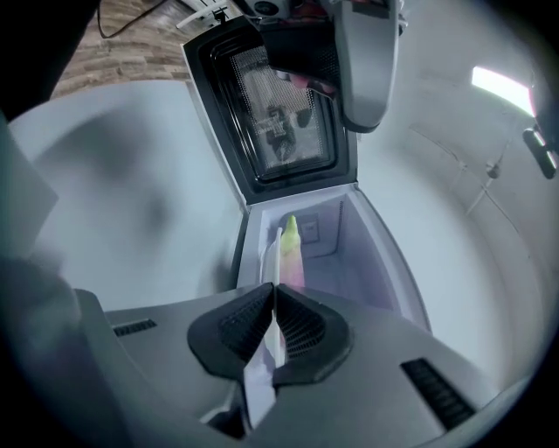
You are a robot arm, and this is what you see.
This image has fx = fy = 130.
The spot at pixel x=293, y=247 appears at a camera distance of 154 millimetres.
Along the camera's viewing axis, the spot at pixel x=339, y=120 is 175 millimetres out.
Seen from the camera, the spot at pixel x=219, y=212 lies at a depth of 216 millimetres.
The spot at pixel x=218, y=260 has a depth from the camera of 188 millimetres.
In the real scene, the spot at pixel x=293, y=247 and the spot at pixel x=339, y=120 are separated by 214 millimetres, point to point.
